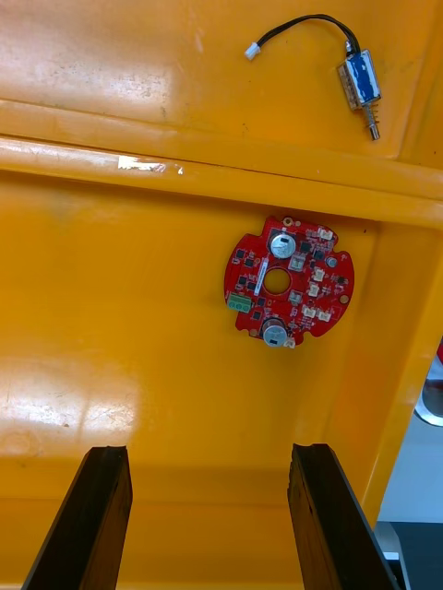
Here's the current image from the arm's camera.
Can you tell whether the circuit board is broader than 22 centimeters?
no

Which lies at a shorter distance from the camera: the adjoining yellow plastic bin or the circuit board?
the adjoining yellow plastic bin

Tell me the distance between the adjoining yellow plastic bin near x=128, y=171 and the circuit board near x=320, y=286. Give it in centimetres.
15.5 centimeters

